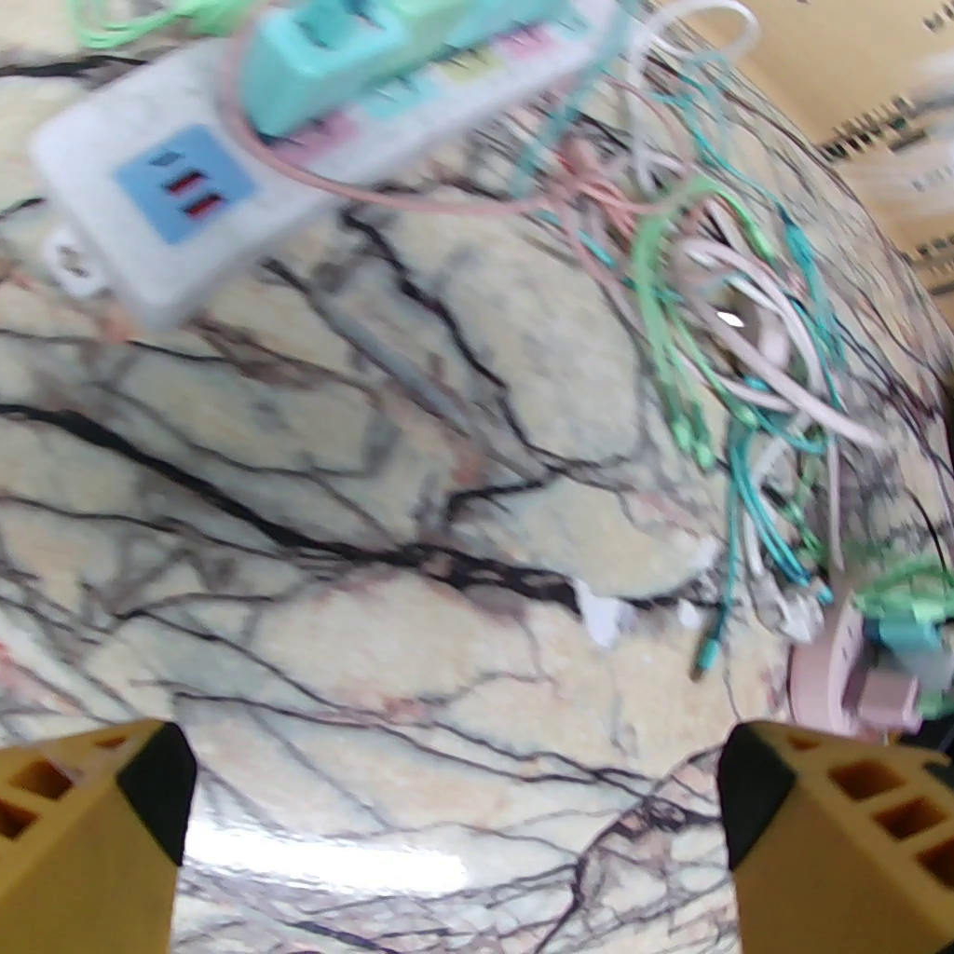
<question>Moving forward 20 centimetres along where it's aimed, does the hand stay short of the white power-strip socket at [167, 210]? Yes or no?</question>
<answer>no</answer>
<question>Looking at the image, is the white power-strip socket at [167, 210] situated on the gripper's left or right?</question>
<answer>Easy: left.</answer>
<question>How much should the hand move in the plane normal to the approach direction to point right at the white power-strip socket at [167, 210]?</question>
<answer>Shift 7.2 centimetres to the left and 7.7 centimetres up.</answer>
